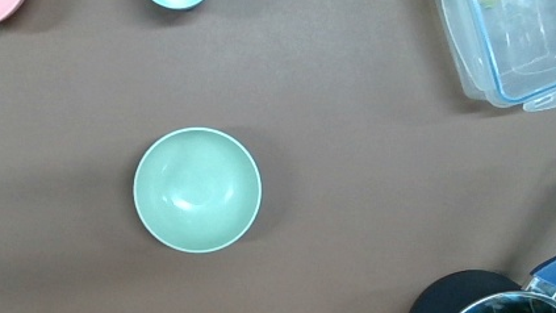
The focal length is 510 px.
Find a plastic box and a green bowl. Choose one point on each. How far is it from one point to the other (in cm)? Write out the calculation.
Plastic box: pixel (532, 24), depth ≈ 53.9 cm
Green bowl: pixel (197, 176), depth ≈ 57.6 cm
Difference across the image ≈ 39.4 cm
Depth difference = 57.6 − 53.9 = 3.7 cm
Distance = √(difference across the image² + depth difference²) = √(39.4² + 3.7²) = 39.6 cm
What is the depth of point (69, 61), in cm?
55.8
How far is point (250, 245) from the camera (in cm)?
60.9
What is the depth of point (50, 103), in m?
0.568
